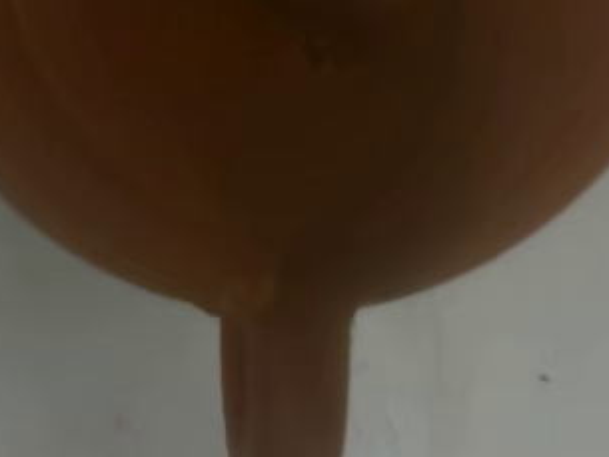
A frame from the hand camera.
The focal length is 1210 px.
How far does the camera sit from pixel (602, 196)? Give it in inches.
Somewhere near 7.3 inches.
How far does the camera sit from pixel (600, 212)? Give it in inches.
Somewhere near 7.4 inches.
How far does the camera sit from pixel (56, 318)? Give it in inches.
Somewhere near 7.7 inches.
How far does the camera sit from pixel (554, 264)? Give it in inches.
Somewhere near 7.5 inches.
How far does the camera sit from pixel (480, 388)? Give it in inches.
Somewhere near 7.8 inches.
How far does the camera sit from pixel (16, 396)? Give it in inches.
Somewhere near 7.9 inches.
